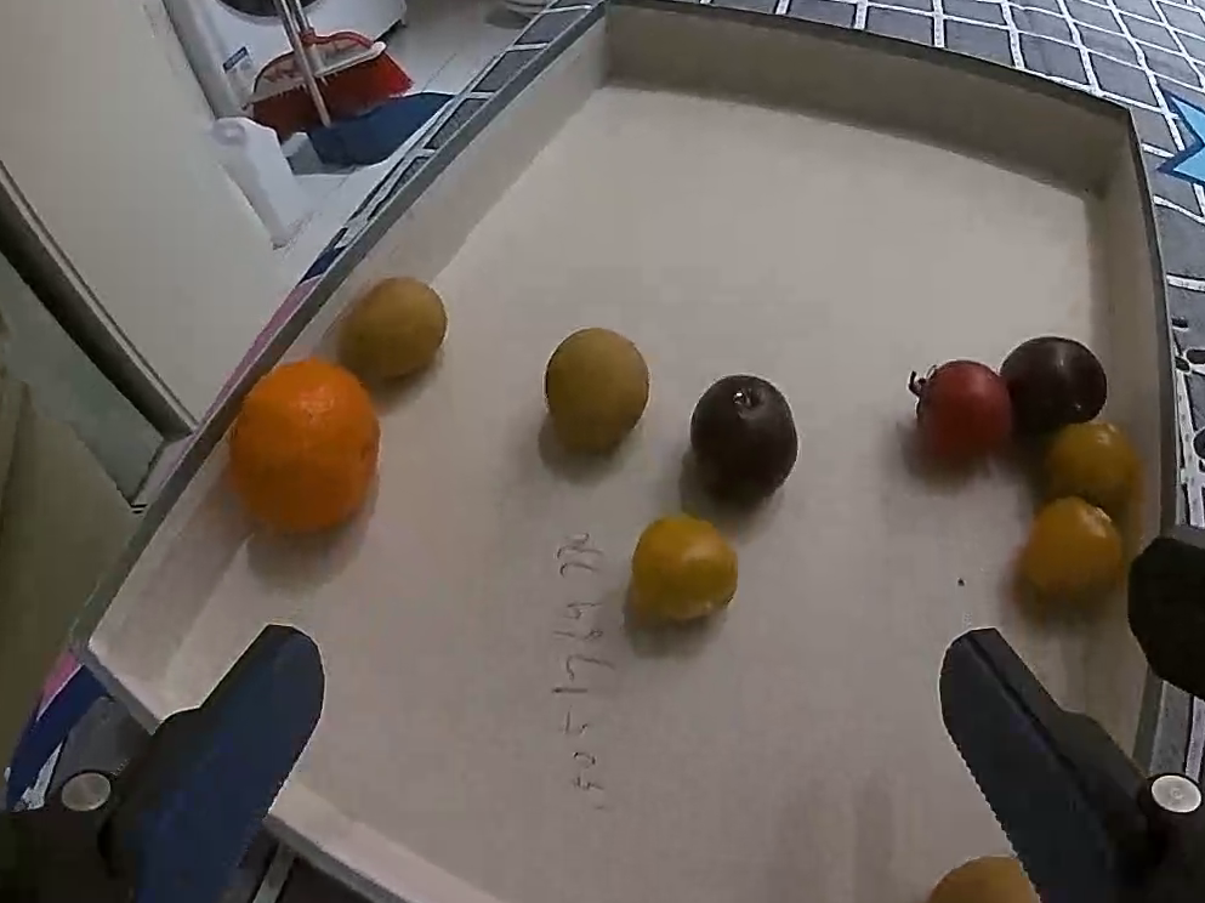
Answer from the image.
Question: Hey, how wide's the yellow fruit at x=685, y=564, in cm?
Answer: 2.1 cm

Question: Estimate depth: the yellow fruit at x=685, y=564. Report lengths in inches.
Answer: 5.7 in

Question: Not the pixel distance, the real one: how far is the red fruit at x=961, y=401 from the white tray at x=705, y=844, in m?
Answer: 0.111 m

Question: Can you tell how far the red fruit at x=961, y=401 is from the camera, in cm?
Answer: 16.0 cm

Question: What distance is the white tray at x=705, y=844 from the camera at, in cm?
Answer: 12.9 cm

